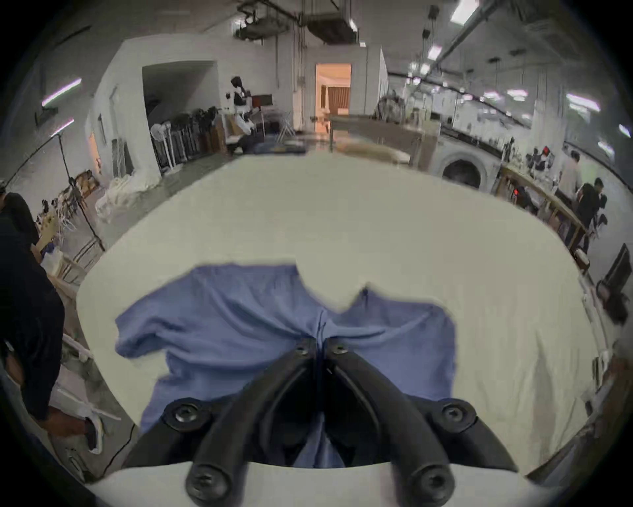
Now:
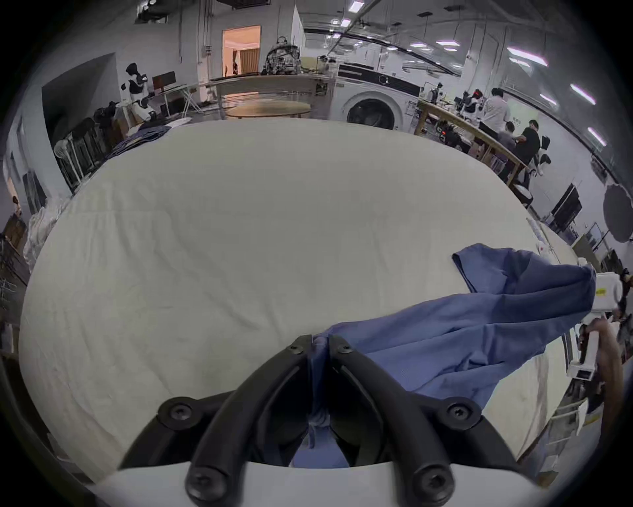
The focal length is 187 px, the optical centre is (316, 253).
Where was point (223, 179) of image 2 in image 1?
[396, 210]
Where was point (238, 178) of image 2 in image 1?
[407, 213]
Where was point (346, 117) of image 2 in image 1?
[441, 174]
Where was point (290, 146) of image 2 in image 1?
[427, 196]
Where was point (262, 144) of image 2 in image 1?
[407, 190]
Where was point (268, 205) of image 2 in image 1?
[436, 237]
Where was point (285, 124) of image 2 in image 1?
[411, 175]
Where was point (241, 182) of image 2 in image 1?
[411, 216]
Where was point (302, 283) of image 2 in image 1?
[467, 284]
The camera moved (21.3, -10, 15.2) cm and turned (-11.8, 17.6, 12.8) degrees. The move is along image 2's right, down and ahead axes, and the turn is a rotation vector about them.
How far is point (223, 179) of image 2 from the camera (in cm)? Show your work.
Match in image 1: (396, 210)
Lens distortion: too large to triangulate
Depth by eye ≈ 32.1 cm
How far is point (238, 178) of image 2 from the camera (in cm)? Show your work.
Match in image 1: (407, 213)
Lens distortion: too large to triangulate
Depth by eye ≈ 32.6 cm
